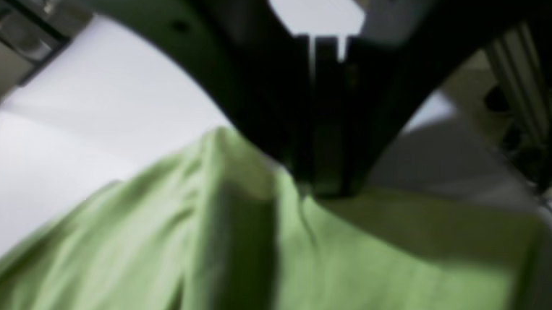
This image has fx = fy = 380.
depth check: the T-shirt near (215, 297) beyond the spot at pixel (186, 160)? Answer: nope
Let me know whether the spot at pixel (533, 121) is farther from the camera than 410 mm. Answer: yep
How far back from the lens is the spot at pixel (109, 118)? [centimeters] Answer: 32.6 cm
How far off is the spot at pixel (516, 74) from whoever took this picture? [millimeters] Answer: 617 mm
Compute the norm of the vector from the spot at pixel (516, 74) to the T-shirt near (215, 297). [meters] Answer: 0.686 m
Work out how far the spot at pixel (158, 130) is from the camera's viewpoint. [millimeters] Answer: 243 mm
